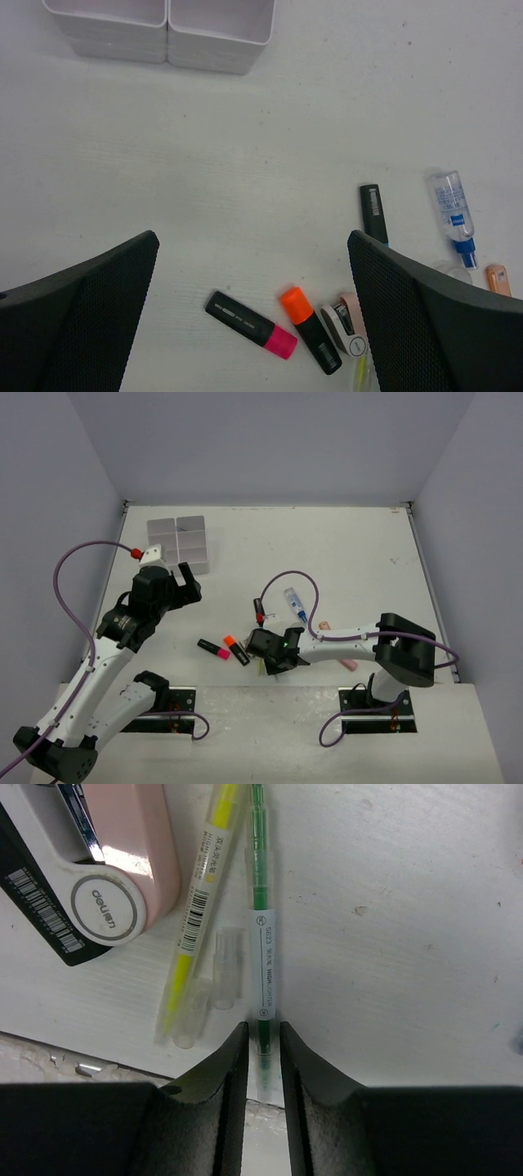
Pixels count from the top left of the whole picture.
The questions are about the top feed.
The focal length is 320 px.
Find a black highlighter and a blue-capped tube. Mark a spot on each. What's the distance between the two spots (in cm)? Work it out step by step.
Black highlighter: at (373, 213), depth ≈ 38.2 cm
Blue-capped tube: at (452, 213), depth ≈ 40.3 cm
Offset in the image plane ≈ 10.9 cm
Depth offset = 40.3 - 38.2 = 2.1 cm
Total distance = √(offset in the image plane² + depth offset²) = √(10.9² + 2.1²) = 11.1 cm
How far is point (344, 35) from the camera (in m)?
0.406
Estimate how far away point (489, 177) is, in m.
0.457
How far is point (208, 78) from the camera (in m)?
0.352
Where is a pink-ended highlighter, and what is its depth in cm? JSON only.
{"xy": [251, 325], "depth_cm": 32.9}
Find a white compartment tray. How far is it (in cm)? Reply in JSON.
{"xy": [173, 32], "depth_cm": 27.7}
